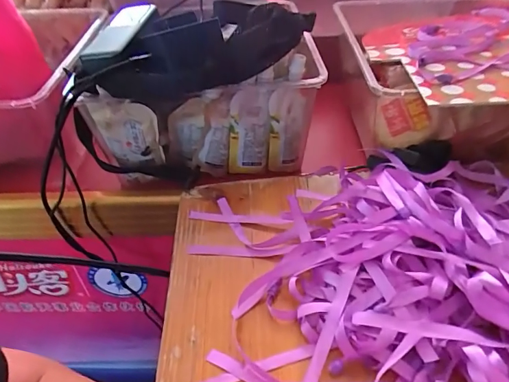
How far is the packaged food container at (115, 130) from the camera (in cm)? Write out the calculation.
Endpoints: (98, 86), (143, 163)
Physical size ≈ 10.5 cm
Apparent size = sqrt((143 - 98)^2 + (163 - 86)^2) = 89 px
Focal length ≈ 400 px
Depth = focal length * physical size / apparent size = 400 * 10.5 / 89 = 47.2 cm
